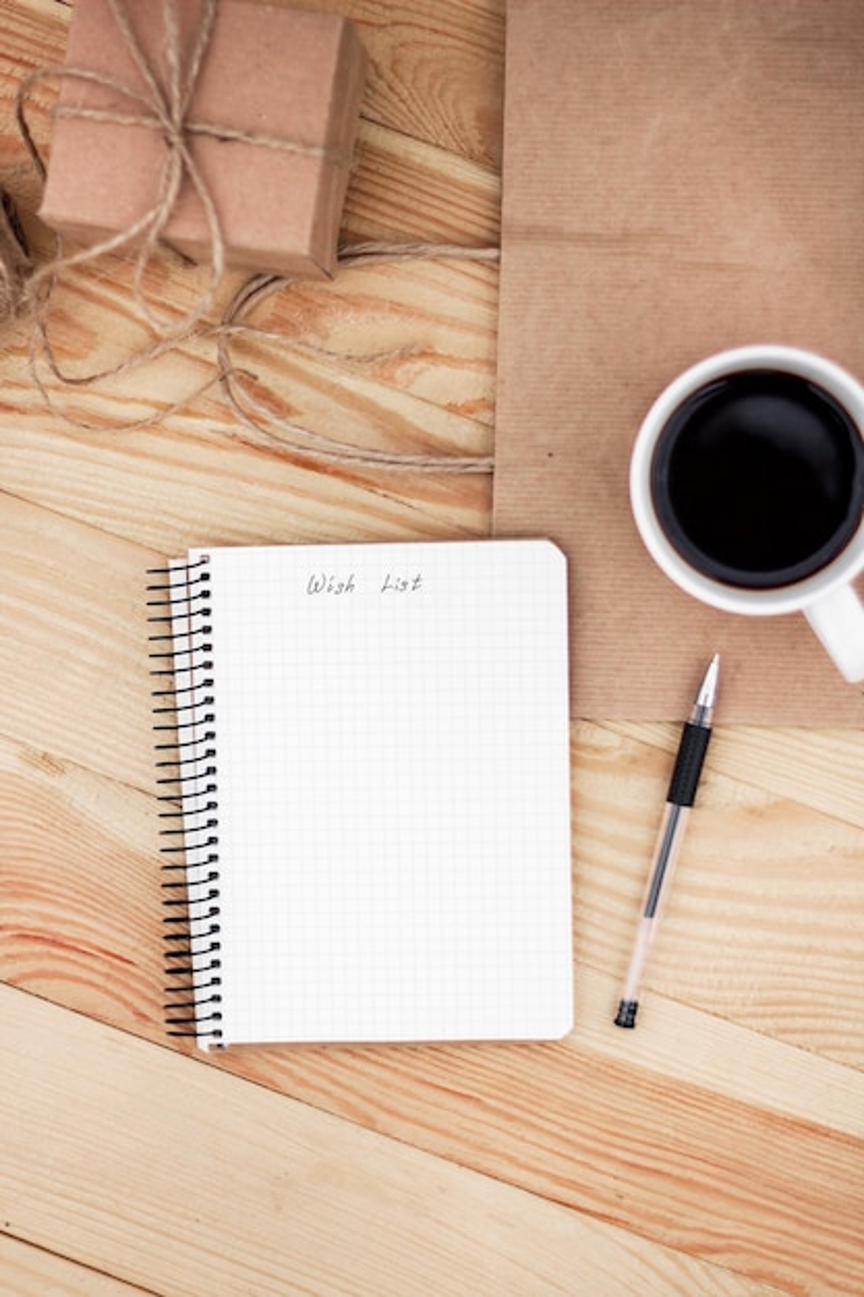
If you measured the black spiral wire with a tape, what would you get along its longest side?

Roughly 189 millimeters.

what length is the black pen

Roughly 150 millimeters.

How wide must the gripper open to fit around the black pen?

Roughly 8 millimeters.

